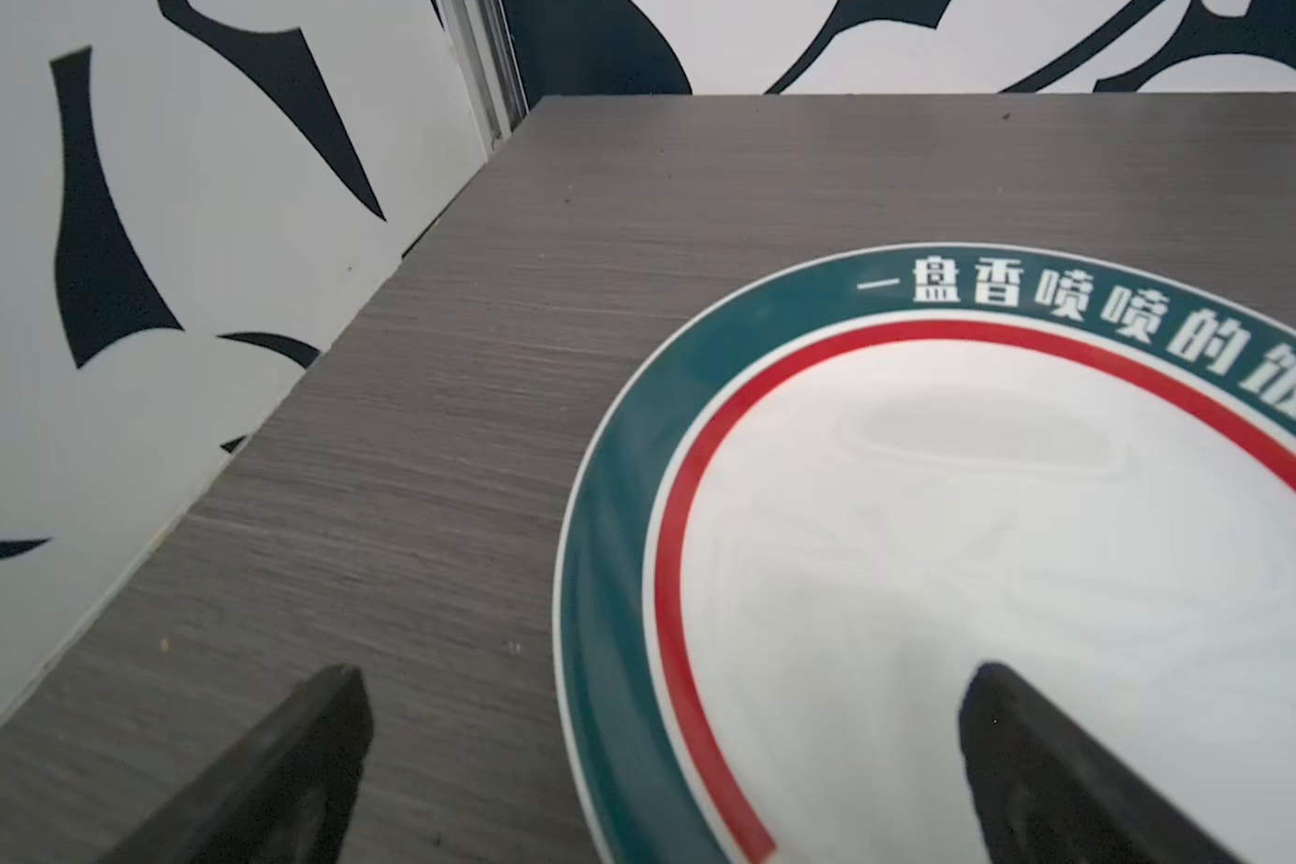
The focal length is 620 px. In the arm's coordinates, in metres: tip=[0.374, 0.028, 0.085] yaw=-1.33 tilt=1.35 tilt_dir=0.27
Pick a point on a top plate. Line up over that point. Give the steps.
Top plate: at (1044, 589)
Going straight down, the gripper lands at: (670, 783)
Error right in the picture ~ 0.086 m
Error up in the picture ~ 0.037 m
Picture right, in the arm's axes = (cos(yaw), sin(yaw)) = (cos(-1.33), sin(-1.33)) = (0.238, -0.971)
Picture up, in the arm's axes = (-sin(yaw), cos(yaw)) = (0.971, 0.238)
Move = error right * picture right + error up * picture up = 0.086 * (0.238, -0.971) + 0.037 * (0.971, 0.238) = (0.056, -0.075) m
New position = tip + move = (0.374, 0.028) + (0.056, -0.075) = (0.430, -0.047) m
Distance to move = sqrt(0.056**2 + (-0.075)**2) = 0.094 m
Already lined up (within 0.02 m)? 0.094 >= 0.02, so no
